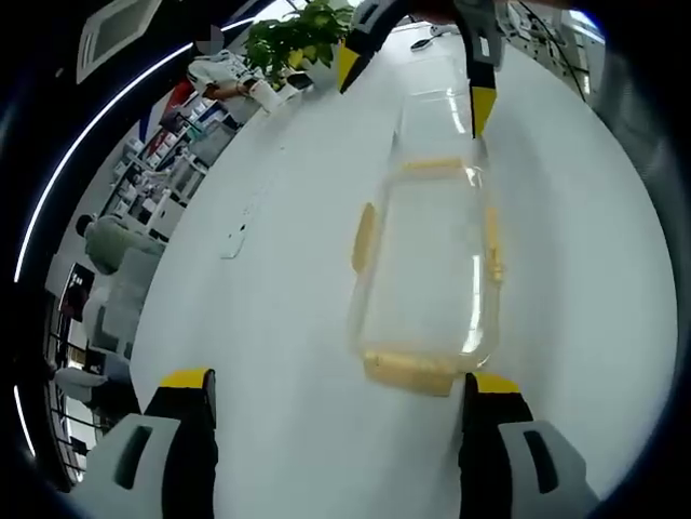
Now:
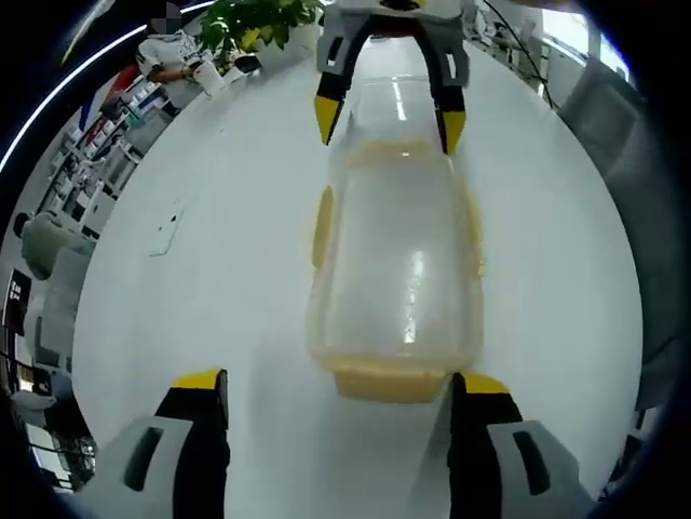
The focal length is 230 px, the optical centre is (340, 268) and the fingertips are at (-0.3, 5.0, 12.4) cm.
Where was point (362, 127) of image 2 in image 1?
[404, 144]
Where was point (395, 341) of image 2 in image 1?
[421, 339]
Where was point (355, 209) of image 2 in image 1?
[395, 221]
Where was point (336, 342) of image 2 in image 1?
[370, 339]
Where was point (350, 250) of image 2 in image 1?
[388, 258]
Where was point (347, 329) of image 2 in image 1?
[381, 327]
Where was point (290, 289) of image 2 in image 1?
[337, 291]
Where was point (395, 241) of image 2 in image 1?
[427, 250]
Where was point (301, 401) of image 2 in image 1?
[339, 392]
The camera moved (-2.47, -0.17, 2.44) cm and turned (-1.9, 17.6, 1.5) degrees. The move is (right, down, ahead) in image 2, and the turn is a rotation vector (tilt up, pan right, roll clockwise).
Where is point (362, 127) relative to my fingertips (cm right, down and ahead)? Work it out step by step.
In image 1: (404, 144)
Lens distortion: too large to triangulate
Estimated depth ≈ 21.9 cm
Right of the camera ≈ 2.4 cm
Down from the camera ≈ -15.7 cm
From the fingertips = (right, down, depth) − fingertips = (2.4, -15.7, 21.9) − (-0.3, 5.0, 12.4) = (2.7, -20.7, 9.5) cm
Is that point where the fingertips would close? no
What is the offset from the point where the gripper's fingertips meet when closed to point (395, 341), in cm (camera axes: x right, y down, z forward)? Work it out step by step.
In image 1: (421, 339)
Lens distortion: small
Without the rotation = (421, 339) rotated by (1.9, -17.6, -1.5) degrees = (348, 326)
Parallax in x = 348 − 395 = -47 px
Pixels from centre = 348 − 340 = 8 px
Depth = (focal length × move right − pixels from centre × move ahead) / parallax = (230 × (-2.47) − 8 × 2.44) / (-47) = (-568.1 − 19.52) / (-47) = -587.62 / (-47) = 12.5 cm
Right of the camera ≈ 3.1 cm
Down from the camera ≈ 4.2 cm
From the fingertips = (right, down, depth) − fingertips = (3.1, 4.2, 12.5) − (-0.3, 5.0, 12.4) = (3.4, -0.8, 0.1) cm
Is that point where the fingertips would close? maybe
